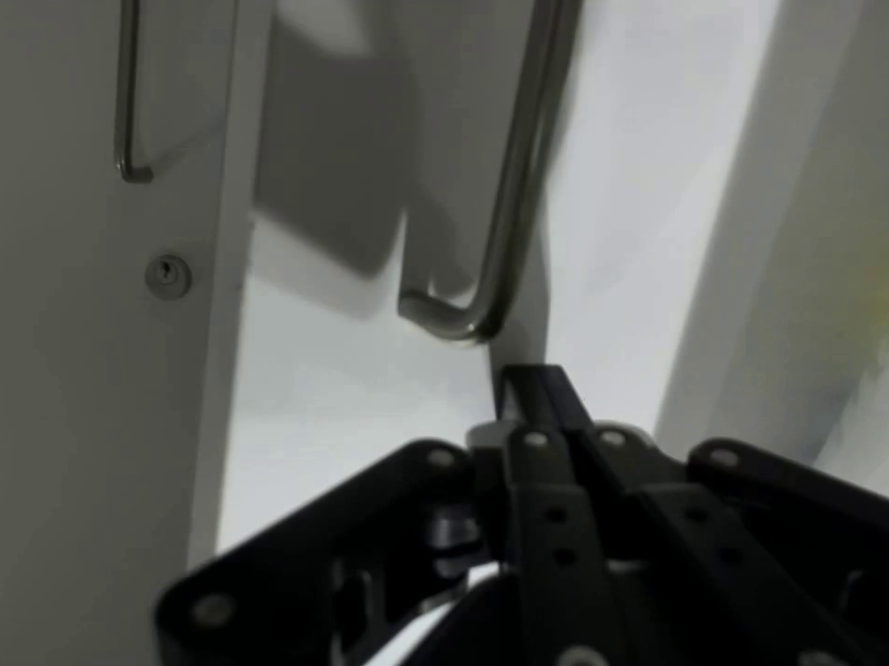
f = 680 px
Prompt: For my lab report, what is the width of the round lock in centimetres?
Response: 2.5

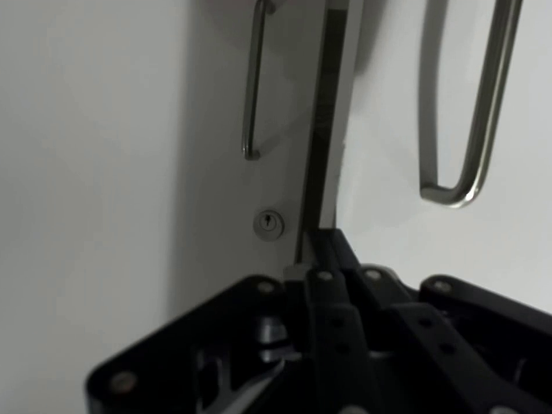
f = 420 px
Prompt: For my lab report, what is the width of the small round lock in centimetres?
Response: 2.4

